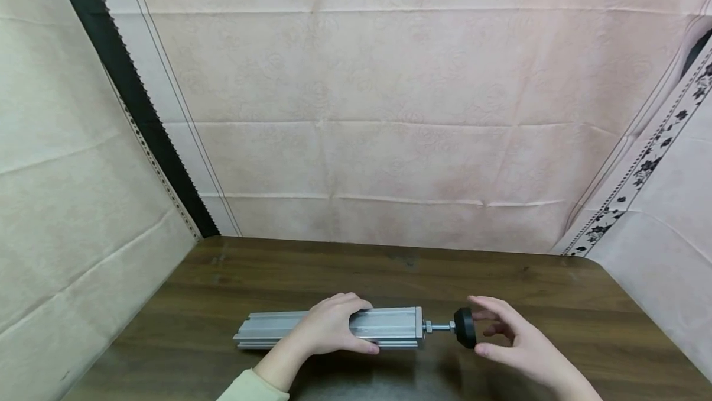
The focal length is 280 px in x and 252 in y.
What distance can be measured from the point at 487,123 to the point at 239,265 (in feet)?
2.025

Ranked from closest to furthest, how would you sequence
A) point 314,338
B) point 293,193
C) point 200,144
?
point 314,338, point 200,144, point 293,193

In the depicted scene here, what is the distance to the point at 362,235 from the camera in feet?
2.337

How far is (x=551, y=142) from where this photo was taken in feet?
1.762

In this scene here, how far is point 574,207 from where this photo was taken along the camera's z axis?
24.77 inches

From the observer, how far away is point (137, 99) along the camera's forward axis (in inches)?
19.87

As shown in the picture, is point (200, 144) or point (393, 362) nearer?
point (393, 362)

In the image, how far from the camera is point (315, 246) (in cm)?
71.8

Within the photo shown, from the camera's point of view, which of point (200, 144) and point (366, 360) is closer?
point (366, 360)

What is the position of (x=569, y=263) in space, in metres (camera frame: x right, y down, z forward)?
(0.526, 0.170, 0.688)

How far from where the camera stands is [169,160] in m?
0.590

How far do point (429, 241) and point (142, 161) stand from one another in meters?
0.687

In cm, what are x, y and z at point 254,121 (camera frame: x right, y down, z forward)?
(-19.3, -16.5, 53.2)

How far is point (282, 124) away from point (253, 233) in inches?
13.82

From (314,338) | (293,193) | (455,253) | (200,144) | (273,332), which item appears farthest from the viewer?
(455,253)

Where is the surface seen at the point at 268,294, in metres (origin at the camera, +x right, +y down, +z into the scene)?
(-0.182, 0.216, 0.585)

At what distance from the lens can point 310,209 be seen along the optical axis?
2.210 feet

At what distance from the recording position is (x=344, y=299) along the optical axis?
43.9cm

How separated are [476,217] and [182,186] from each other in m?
0.677

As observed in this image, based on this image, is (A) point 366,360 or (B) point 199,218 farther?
(B) point 199,218

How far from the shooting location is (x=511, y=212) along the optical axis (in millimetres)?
636

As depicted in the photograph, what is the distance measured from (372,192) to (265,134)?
0.856ft

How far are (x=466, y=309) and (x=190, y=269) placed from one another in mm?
595
